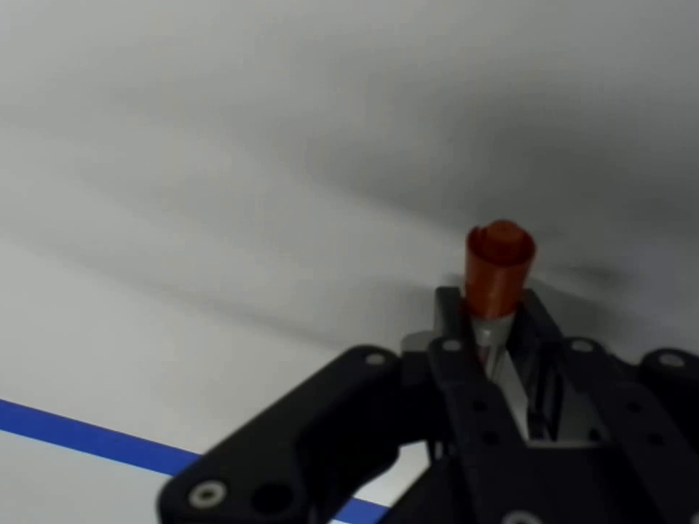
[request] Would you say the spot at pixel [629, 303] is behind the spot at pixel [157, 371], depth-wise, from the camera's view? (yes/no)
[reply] No
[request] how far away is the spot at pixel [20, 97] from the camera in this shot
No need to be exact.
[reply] 160 mm
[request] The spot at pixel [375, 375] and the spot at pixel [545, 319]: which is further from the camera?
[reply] The spot at pixel [545, 319]
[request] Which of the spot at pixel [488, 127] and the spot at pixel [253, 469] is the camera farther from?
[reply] The spot at pixel [488, 127]
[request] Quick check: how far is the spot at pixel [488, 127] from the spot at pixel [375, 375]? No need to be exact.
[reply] 78 mm
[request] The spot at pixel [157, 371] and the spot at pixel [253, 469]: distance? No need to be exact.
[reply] 150 mm
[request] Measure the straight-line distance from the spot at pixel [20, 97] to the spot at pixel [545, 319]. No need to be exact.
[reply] 160 mm
